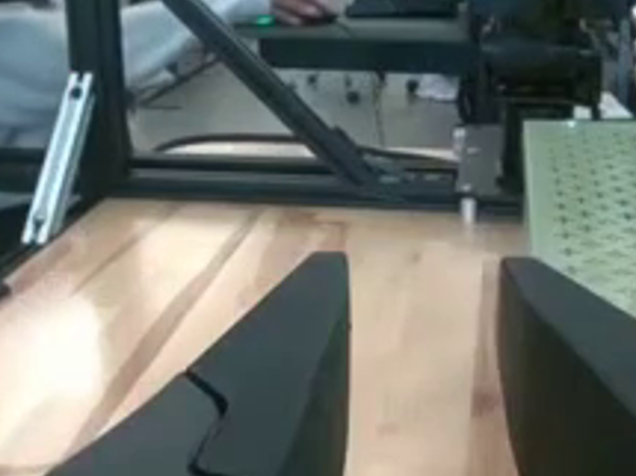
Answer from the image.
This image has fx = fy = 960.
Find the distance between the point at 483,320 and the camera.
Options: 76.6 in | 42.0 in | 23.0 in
23.0 in
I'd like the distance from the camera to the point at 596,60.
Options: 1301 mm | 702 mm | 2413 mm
702 mm
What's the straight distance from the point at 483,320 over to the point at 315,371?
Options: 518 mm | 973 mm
518 mm
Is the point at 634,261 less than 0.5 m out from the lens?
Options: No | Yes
Yes
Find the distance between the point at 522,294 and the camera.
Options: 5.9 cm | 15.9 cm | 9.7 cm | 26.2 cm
9.7 cm
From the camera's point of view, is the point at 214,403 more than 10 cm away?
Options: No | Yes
No
